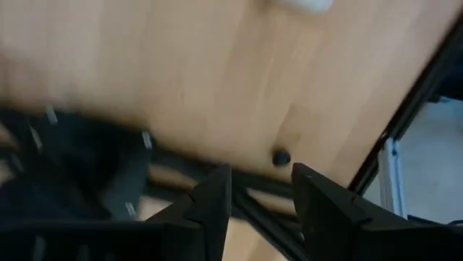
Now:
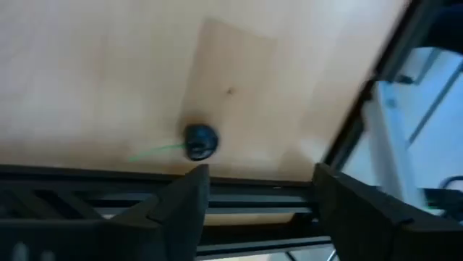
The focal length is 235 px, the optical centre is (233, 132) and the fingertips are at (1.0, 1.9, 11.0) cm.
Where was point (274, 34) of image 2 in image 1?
[326, 111]
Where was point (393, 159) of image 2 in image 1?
[391, 188]
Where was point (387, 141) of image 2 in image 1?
[389, 178]
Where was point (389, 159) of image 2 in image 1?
[389, 188]
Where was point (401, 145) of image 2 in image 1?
[397, 182]
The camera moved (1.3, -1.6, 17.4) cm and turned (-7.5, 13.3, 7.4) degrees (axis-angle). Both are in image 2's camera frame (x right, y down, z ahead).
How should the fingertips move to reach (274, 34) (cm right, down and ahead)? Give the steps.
In image 1: (326, 111)
Lens distortion: small
Corrected for the turn = (326, 111) rotated by (7.5, -13.3, -7.4) degrees = (263, 74)
Parallax in y = 74 − 34 = 40 px
Pixels from centre = 74 − 132 = -58 px
Depth = (focal length × move down − pixels from centre × move ahead) / parallax = (235 × (-1.6) − (-58) × 17.4) / 40 = (-376 − (-1009.2)) / 40 = 633.2 / 40 = 15.8 cm
Right of the camera = (x − centre x) × depth / focal length = (274 − 233) × 15.8 / 235 = 2.8 cm
Down from the camera = (y − centre y) × depth / focal length = (34 − 132) × 15.8 / 235 = -6.6 cm
Offset = (right, down, depth) − fingertips = (2.8, -6.6, 15.8) − (1.0, 1.9, 11.0) = (1.8, -8.5, 4.8) cm
Between the fingers? no
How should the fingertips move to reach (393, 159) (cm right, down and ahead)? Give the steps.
In image 1: (391, 188)
Lens distortion: small
Corrected for the turn = (391, 188) rotated by (7.5, -13.3, -7.4) degrees = (323, 137)
Parallax in x = 323 − 393 = -70 px
Pixels from centre = 323 − 233 = 90 px
Depth = (focal length × move right − pixels from centre × move ahead) / parallax = (235 × 1.3 − 90 × 17.4) / (-70) = (305.5 − 1566) / (-70) = -1260.5 / (-70) = 18.0 cm
Right of the camera ≈ 12.4 cm
Down from the camera ≈ 2.0 cm
Offset = (right, down, depth) − fingertips = (12.4, 2.0, 18.0) − (1.0, 1.9, 11.0) = (11.4, 0.1, 7.0) cm
Between the fingers? no
